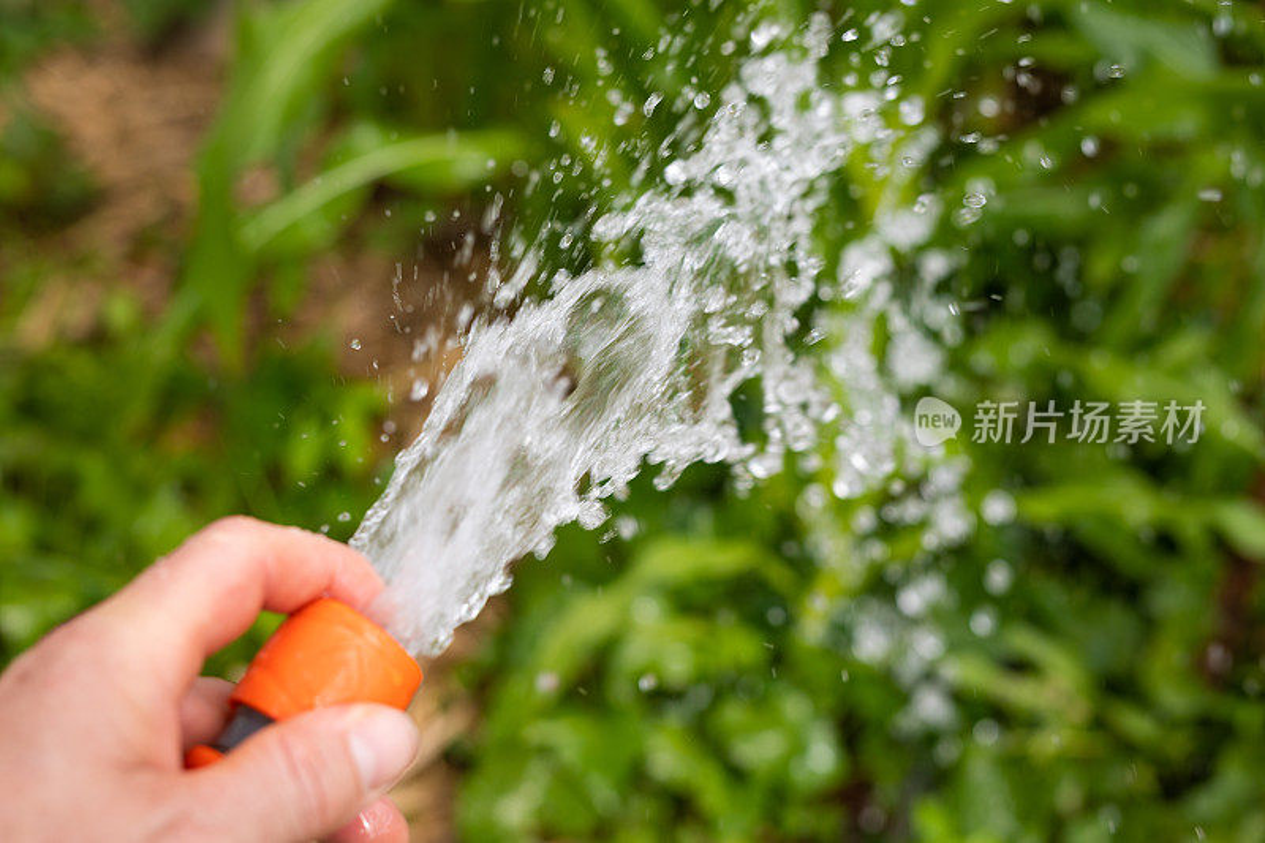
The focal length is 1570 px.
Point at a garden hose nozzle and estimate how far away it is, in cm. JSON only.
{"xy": [315, 674], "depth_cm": 35.9}
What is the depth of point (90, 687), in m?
0.356
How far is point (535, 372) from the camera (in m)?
0.530
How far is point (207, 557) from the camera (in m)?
0.390
